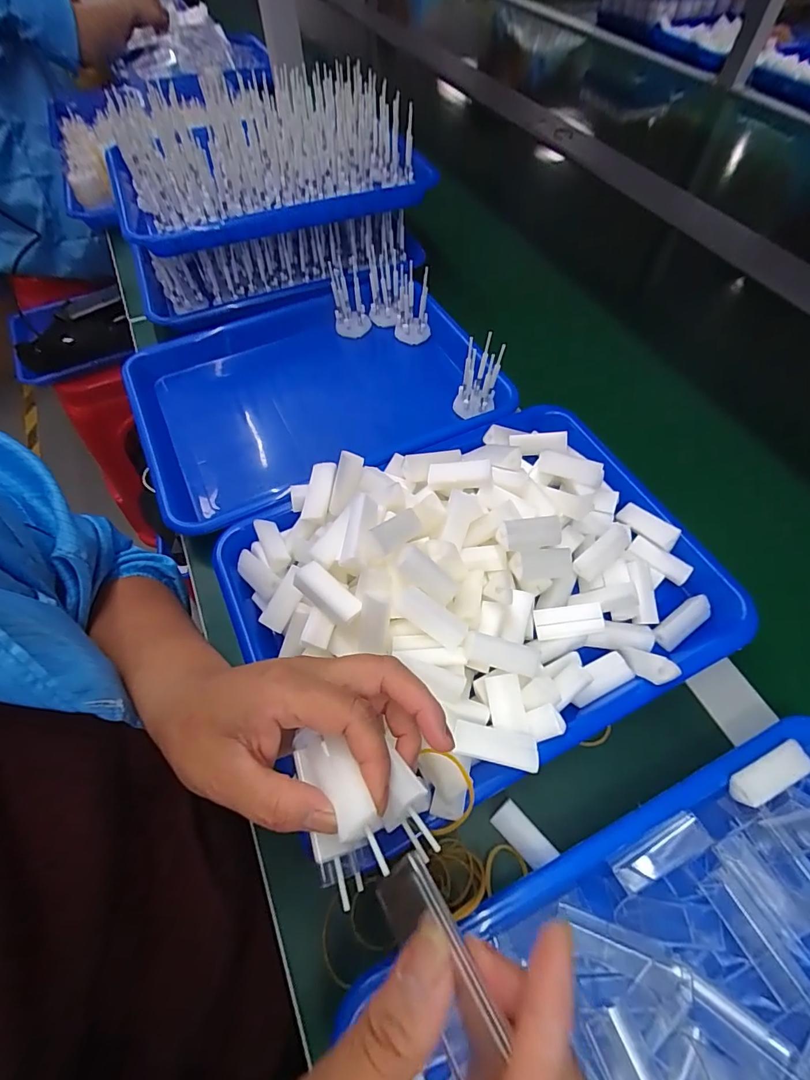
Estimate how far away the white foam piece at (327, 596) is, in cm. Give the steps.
Edge pixels: (297, 568), (354, 617)
Actual size ≈ 4.8 cm
Size in the image = √((354 − 297)² + (617 − 568)²) = 75 px
Focal length ≈ 460 px
Distance from the camera = focal length × actual size / size in the image = 460 × 4.8 / 75 = 29.4 cm
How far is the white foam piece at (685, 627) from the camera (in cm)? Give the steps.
Edge pixels: (657, 644), (708, 599)
Actual size ≈ 4.8 cm
Size in the image = √((708 − 657)² + (644 − 599)²) = 68 px
Distance from the camera = focal length × actual size / size in the image = 460 × 4.8 / 68 = 32.5 cm
